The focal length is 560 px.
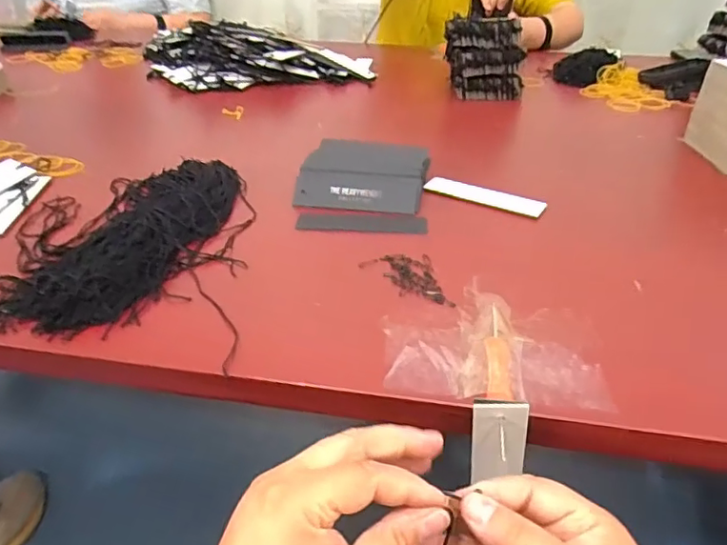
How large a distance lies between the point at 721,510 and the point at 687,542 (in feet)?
0.370

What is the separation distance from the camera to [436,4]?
1312 mm

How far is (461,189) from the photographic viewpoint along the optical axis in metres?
0.602

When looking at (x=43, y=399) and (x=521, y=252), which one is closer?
(x=521, y=252)

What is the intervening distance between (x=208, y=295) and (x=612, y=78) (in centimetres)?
84.3

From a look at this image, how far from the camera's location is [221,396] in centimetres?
36.6

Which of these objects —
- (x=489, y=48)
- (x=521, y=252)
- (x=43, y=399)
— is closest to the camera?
(x=521, y=252)

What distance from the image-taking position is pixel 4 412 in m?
1.301

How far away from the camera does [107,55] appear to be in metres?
1.122

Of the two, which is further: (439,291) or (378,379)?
(439,291)

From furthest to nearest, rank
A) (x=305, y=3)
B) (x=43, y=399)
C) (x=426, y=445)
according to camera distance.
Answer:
(x=305, y=3), (x=43, y=399), (x=426, y=445)

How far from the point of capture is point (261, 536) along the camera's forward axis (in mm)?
222

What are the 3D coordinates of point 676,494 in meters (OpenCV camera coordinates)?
(0.647, 0.459, 1.152)

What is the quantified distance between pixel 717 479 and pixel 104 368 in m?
1.257

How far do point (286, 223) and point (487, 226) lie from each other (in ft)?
0.645

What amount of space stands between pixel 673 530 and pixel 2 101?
4.712ft

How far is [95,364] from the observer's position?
380 millimetres

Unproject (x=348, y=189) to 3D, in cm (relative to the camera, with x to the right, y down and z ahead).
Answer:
(-1.6, -8.6, 57.6)

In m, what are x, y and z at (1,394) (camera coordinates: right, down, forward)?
(-0.862, 0.292, 1.324)

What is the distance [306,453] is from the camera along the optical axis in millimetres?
262

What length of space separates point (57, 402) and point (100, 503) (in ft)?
1.175

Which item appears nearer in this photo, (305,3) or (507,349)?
(507,349)

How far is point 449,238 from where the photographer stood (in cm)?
52.1
